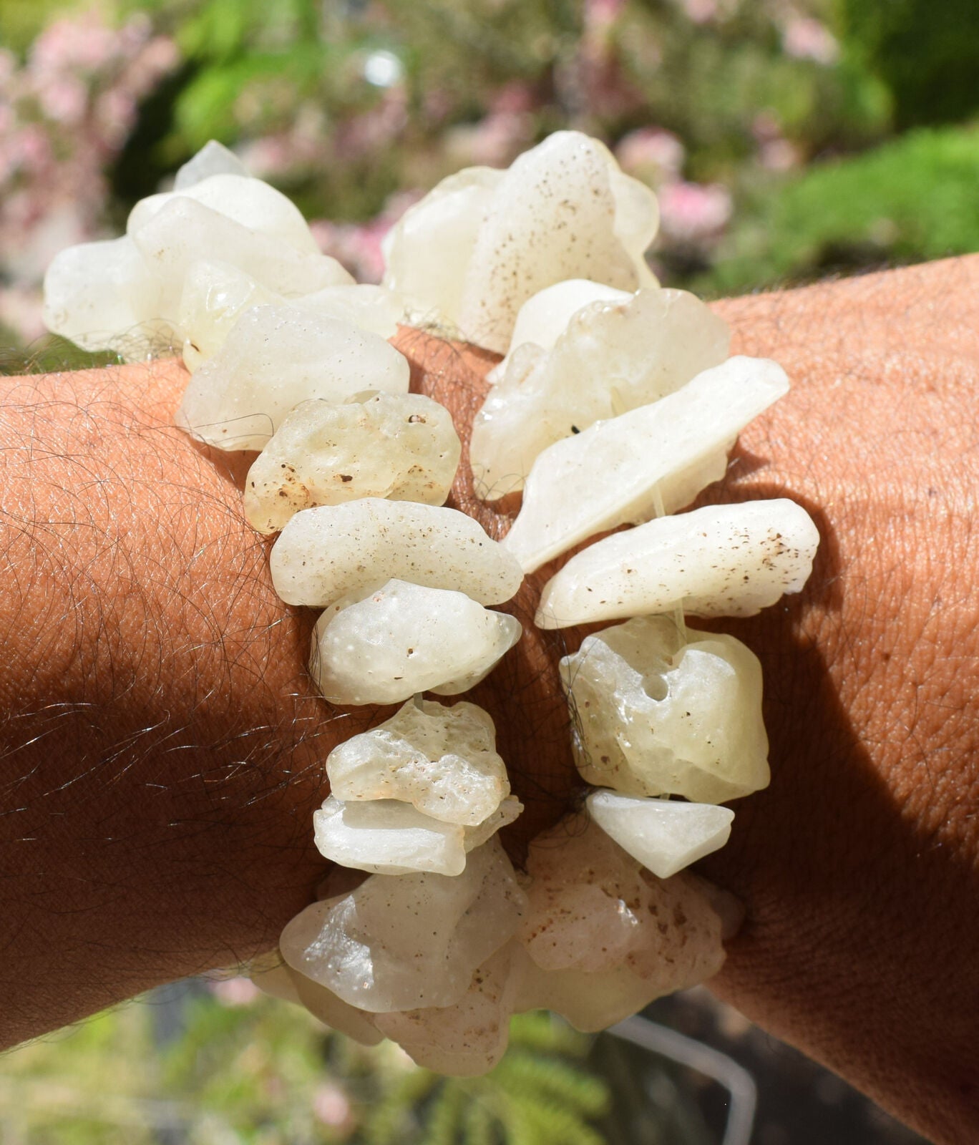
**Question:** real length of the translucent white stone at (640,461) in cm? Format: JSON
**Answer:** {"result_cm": 3}

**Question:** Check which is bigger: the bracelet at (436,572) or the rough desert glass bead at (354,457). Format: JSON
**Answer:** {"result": "bracelet"}

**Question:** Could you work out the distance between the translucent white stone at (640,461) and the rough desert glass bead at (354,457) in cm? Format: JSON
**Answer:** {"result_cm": 3}

